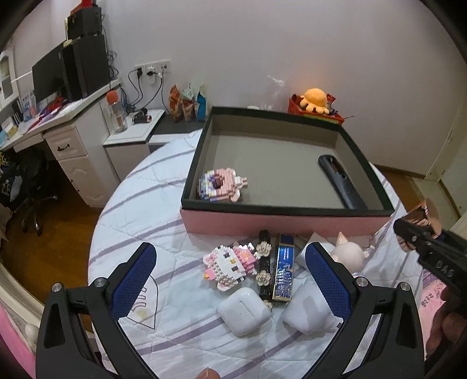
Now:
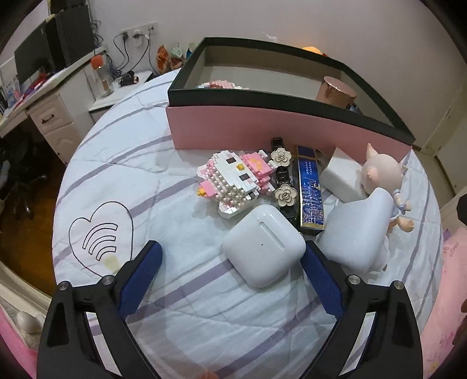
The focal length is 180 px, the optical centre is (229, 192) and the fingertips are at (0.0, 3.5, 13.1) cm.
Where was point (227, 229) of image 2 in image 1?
[222, 298]
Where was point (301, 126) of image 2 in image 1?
[283, 223]
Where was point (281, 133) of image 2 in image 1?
[268, 227]
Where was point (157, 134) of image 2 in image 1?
[172, 216]
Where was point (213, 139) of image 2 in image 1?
[215, 229]
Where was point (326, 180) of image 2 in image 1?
[301, 261]
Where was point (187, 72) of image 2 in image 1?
[195, 165]
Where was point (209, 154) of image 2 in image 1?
[212, 241]
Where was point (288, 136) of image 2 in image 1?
[274, 227]
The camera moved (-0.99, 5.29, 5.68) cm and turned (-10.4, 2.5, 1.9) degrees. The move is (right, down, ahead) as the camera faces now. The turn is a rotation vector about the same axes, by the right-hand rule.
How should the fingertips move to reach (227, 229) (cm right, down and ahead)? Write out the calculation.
Same point in image 1: (222, 298)
Lens distortion: too large to triangulate
Estimated depth ~ 12.1 cm
Right of the camera = (x - centre x) * depth / focal length = (227 - 229) * 12.1 / 180 = -0.1 cm
Down from the camera = (y - centre y) * depth / focal length = (229 - 192) * 12.1 / 180 = 2.5 cm
From the fingertips = (right, down, depth) - fingertips = (-0.1, 2.5, 12.1) - (0.0, 3.5, 13.1) = (-0.1, -1.0, -1.0) cm
Is that point where the fingertips would close? maybe
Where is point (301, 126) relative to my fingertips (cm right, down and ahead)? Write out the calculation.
Same point in image 1: (283, 223)
Lens distortion: too large to triangulate
Estimated depth ~ 13.7 cm
Right of the camera ~ 6.1 cm
Down from the camera ~ -5.5 cm
From the fingertips = (right, down, depth) - fingertips = (6.1, -5.5, 13.7) - (0.0, 3.5, 13.1) = (6.1, -9.0, 0.6) cm
Is that point where the fingertips would close? no
